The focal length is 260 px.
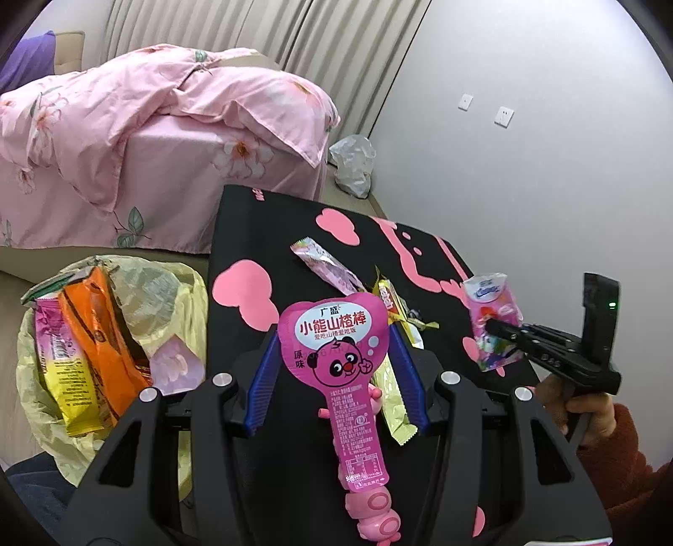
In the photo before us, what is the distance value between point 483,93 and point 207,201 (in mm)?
1267

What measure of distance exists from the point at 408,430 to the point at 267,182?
430 millimetres

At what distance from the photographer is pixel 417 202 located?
1.374m

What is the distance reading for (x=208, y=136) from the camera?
36.4 cm

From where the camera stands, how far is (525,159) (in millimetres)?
700

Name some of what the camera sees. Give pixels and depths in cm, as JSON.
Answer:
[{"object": "pink bear-faced snack wrapper", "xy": [336, 348], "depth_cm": 11.0}, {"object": "pink-quilted bed", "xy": [168, 139], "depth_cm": 33.9}, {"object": "pack", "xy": [488, 298], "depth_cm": 25.6}, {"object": "black table", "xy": [261, 234], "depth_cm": 31.2}, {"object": "yellowish trash bag", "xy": [168, 289], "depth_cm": 22.1}]

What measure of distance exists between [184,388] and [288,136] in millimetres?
363

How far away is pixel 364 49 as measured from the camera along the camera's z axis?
1.521 meters

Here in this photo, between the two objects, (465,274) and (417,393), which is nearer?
(417,393)

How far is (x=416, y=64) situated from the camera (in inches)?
55.80

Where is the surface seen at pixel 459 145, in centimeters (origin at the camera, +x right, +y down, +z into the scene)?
(61.8, -60.4, 106.1)

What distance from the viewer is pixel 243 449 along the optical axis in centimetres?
13.7

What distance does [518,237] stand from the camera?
74.5 centimetres

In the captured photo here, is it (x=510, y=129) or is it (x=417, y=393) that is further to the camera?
(x=510, y=129)

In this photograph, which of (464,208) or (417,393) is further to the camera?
(464,208)

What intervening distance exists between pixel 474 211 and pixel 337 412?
1.097 m

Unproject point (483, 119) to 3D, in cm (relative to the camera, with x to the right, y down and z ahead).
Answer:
(68.6, -68.1, 88.6)

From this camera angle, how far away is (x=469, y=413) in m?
0.058
